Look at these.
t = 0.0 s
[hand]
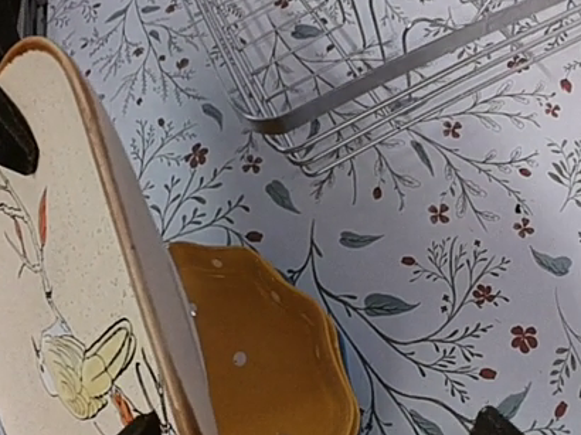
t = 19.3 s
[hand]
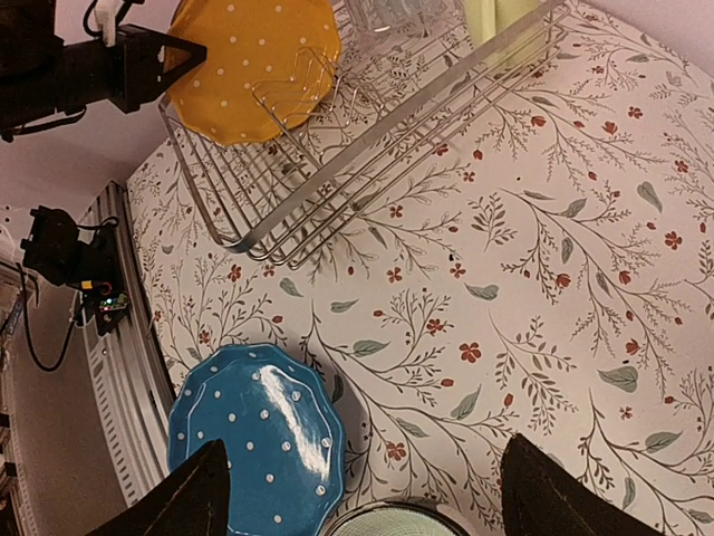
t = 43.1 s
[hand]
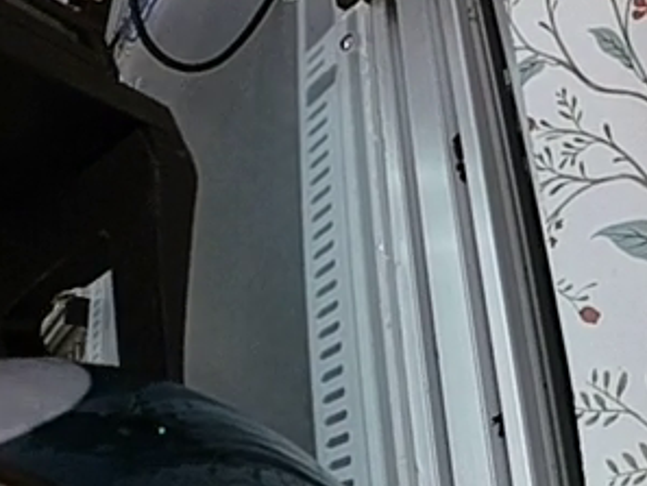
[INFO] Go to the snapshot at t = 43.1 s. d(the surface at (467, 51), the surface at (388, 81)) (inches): 2
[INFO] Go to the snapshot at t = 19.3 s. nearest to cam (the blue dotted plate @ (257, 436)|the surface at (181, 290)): blue dotted plate @ (257, 436)
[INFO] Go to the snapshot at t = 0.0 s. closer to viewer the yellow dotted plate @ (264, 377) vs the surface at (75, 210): surface at (75, 210)
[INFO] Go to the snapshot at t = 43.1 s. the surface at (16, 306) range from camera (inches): 6
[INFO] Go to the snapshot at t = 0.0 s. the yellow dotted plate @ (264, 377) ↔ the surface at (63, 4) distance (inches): 19
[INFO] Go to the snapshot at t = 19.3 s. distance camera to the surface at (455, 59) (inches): 16
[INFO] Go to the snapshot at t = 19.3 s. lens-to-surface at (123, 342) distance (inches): 17
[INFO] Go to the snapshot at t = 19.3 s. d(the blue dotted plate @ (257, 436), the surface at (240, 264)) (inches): 7
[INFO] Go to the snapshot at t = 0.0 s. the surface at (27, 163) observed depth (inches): 6
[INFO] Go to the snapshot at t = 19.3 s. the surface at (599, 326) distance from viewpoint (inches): 10
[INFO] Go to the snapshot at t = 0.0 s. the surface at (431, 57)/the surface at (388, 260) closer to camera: surface at (431, 57)
